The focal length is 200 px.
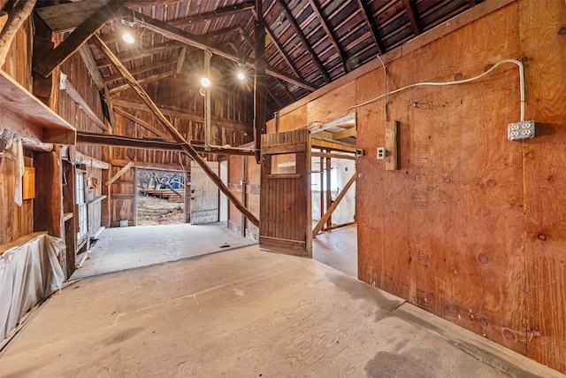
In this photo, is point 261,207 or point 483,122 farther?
point 261,207

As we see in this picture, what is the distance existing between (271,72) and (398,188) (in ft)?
14.8

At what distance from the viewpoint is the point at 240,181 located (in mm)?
5648

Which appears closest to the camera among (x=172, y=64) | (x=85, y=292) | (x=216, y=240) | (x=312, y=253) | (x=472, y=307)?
(x=472, y=307)

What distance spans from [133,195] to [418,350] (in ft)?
25.8

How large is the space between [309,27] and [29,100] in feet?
16.7

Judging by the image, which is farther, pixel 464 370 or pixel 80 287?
pixel 80 287

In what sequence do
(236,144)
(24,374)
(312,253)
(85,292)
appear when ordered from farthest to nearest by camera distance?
(236,144) > (312,253) > (85,292) > (24,374)

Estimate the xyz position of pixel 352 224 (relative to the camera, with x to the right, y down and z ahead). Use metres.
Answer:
(2.11, 1.08, 6.18)

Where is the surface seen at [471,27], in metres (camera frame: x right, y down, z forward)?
(1.55, -1.32, 1.66)

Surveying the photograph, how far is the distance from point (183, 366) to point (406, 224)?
7.23 feet

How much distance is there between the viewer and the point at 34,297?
1.96 meters

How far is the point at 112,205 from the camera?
6254 mm

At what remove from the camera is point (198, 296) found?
2211 mm

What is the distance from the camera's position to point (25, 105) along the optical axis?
1490 millimetres

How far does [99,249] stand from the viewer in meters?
3.93

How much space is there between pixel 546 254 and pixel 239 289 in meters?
2.58

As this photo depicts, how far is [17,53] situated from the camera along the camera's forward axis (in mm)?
1831

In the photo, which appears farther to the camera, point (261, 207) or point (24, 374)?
point (261, 207)

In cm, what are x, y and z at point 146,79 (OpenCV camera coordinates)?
(-406, -326, 604)

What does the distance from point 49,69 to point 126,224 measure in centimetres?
550

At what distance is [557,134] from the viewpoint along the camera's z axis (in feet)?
4.31

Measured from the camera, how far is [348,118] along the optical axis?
274cm
